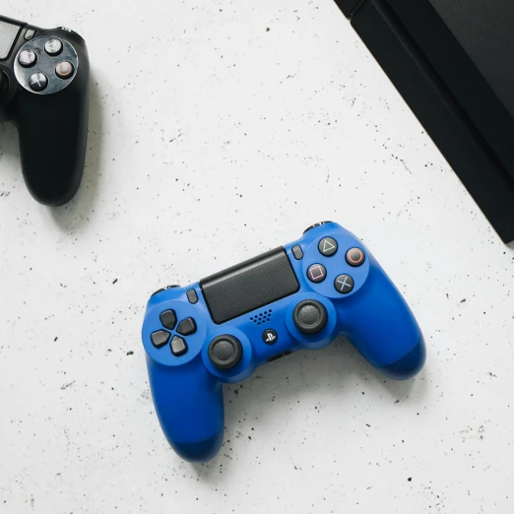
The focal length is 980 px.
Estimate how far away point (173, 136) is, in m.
0.62
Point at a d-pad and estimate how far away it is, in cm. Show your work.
Position in the image: (167, 335)
Opposite edges: (156, 347), (192, 318)
Span in the image = √((192 - 156)² + (347 - 318)²) = 46 px
True span ≈ 2.7 cm
Distance from the camera = focal length × true span / span in the image = 980 × 2.7 / 46 = 57.5 cm
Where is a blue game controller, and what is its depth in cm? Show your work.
Position in the image: (270, 328)
Opposite edges: (150, 377), (390, 279)
Span in the image = √((390 - 150)² + (377 - 279)²) = 259 px
True span ≈ 15.0 cm
Distance from the camera = focal length × true span / span in the image = 980 × 15.0 / 259 = 56.8 cm
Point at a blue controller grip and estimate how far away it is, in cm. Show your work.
Position in the image: (383, 327)
Opposite edges: (370, 256), (408, 378)
Span in the image = √((408 - 370)² + (378 - 256)²) = 128 px
True span ≈ 7.5 cm
Distance from the camera = focal length × true span / span in the image = 980 × 7.5 / 128 = 57.4 cm
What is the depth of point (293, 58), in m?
0.63
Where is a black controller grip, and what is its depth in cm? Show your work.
Position in the image: (55, 134)
Opposite edges: (43, 203), (71, 37)
Span in the image = √((71 - 43)² + (203 - 37)²) = 168 px
True span ≈ 10.1 cm
Distance from the camera = focal length × true span / span in the image = 980 × 10.1 / 168 = 58.9 cm
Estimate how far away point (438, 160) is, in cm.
61.8
